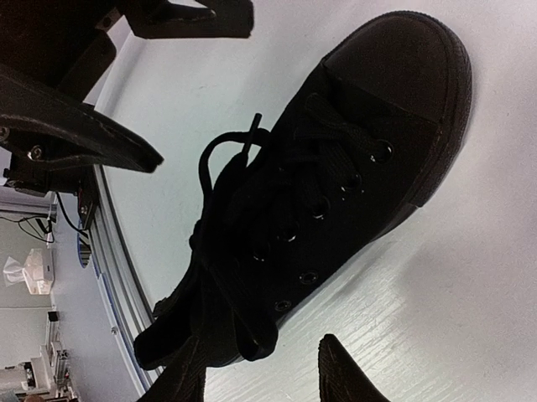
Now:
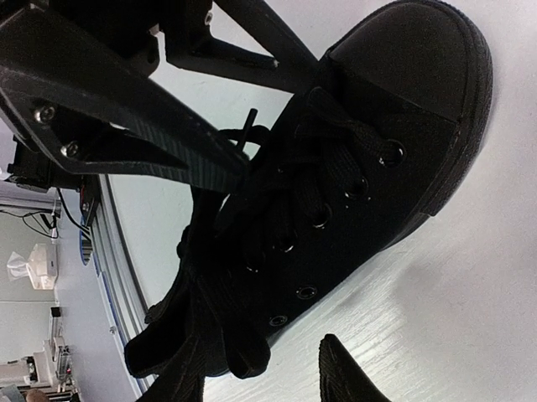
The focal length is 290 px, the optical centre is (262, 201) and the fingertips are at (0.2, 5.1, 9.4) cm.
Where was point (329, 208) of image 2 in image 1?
[327, 200]
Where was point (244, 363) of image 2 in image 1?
[254, 344]
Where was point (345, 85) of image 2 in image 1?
[339, 91]
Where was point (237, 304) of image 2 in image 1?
[245, 291]
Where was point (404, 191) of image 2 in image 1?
[393, 184]
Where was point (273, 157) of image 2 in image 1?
[274, 157]
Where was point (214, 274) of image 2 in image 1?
[223, 264]
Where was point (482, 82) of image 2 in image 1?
[461, 88]
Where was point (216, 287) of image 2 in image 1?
[226, 276]
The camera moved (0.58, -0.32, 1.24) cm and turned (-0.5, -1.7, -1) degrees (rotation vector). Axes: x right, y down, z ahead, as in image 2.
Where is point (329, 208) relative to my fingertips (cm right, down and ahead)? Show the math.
In image 1: (327, 200)
Lens distortion: small
Corrected for the turn = (327, 200) rotated by (0.5, 1.7, 1) degrees = (336, 199)
Parallax in y = 199 - 208 = -9 px, too small to triangulate
Estimated depth ~ 9.9 cm
Right of the camera = (x - centre x) * depth / focal length = (329 - 262) * 9.9 / 290 = 2.3 cm
Down from the camera = (y - centre y) * depth / focal length = (208 - 201) * 9.9 / 290 = 0.2 cm
From the fingertips = (right, down, depth) - fingertips = (2.3, 0.2, 9.9) - (0.2, 5.1, 9.4) = (2.1, -4.9, 0.5) cm
If I closed now, would that point be between the fingertips? no
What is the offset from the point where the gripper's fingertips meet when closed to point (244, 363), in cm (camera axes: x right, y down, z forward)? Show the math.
In image 1: (254, 344)
Lens distortion: too large to triangulate
Estimated depth ~ 9.6 cm
Right of the camera ~ -0.7 cm
Down from the camera ~ 6.0 cm
From the fingertips = (right, down, depth) - fingertips = (-0.7, 6.0, 9.6) - (0.2, 5.1, 9.4) = (-0.9, 0.9, 0.2) cm
If I closed now, would that point be between the fingertips? yes
